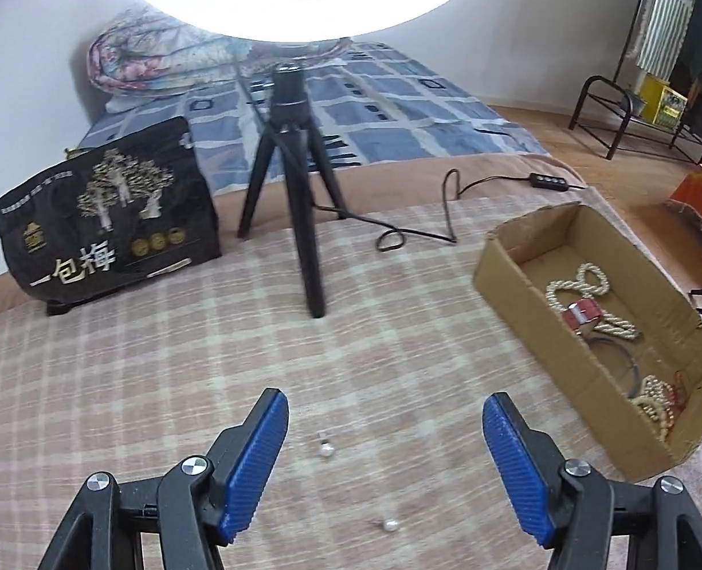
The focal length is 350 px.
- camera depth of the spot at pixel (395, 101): 681 mm.
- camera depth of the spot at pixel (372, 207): 393 mm.
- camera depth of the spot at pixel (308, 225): 274 mm.
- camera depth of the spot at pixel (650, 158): 1494 mm.
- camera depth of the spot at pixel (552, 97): 1582 mm.
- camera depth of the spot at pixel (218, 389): 247 mm.
